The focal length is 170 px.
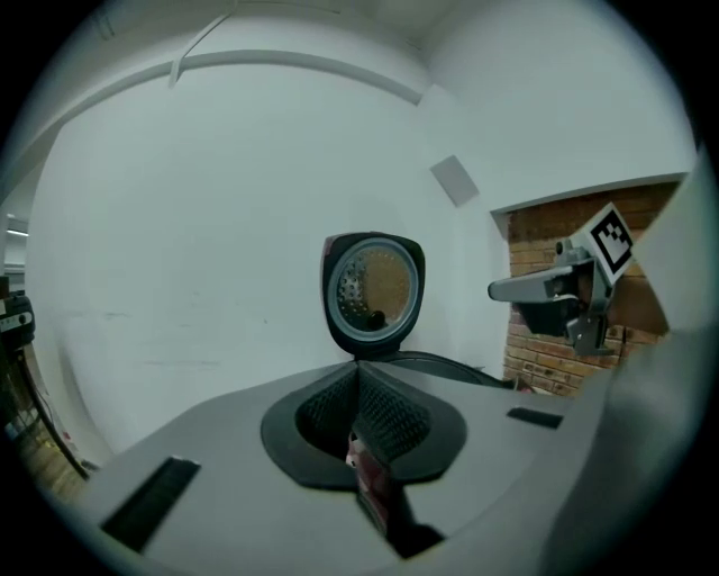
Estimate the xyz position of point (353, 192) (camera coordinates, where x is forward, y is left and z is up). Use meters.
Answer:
(0.538, 0.015, 0.313)

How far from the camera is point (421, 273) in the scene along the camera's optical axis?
409mm

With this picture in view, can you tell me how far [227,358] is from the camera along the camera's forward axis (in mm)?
396

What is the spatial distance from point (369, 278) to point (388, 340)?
158 millimetres

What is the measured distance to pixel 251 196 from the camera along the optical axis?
0.41 metres

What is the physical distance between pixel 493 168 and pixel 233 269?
3.548 ft

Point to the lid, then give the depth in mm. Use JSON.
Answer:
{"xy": [374, 294], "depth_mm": 375}

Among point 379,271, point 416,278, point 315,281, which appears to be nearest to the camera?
point 379,271

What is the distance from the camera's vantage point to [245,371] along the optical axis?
1.362 feet

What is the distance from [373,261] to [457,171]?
0.64m

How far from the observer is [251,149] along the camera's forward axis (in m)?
0.40

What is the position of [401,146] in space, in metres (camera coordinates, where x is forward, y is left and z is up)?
(0.617, -0.195, 0.610)

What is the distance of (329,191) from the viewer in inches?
19.91

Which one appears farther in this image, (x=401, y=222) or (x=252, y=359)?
(x=401, y=222)

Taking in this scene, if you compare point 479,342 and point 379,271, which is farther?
point 479,342

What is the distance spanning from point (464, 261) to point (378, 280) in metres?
0.60

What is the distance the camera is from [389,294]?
39.3cm

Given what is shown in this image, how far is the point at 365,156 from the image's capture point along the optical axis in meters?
0.55
